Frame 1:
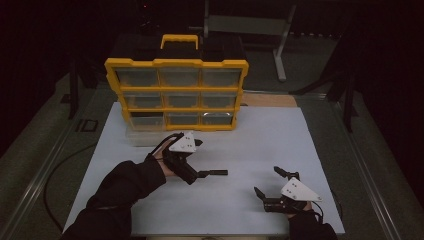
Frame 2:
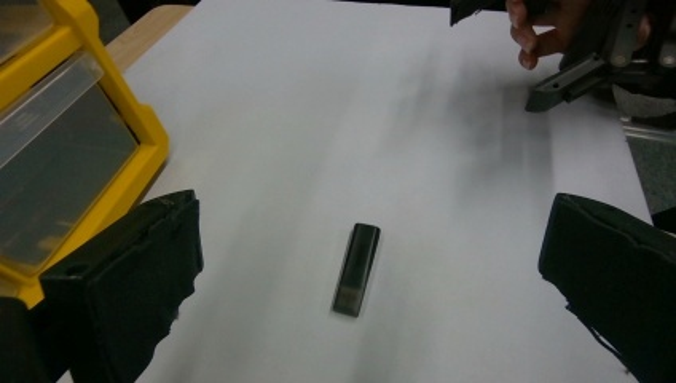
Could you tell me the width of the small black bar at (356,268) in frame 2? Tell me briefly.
Roughly 0.016 meters.
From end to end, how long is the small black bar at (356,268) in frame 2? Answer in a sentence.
I make the small black bar at (356,268) in frame 2 about 0.060 meters.
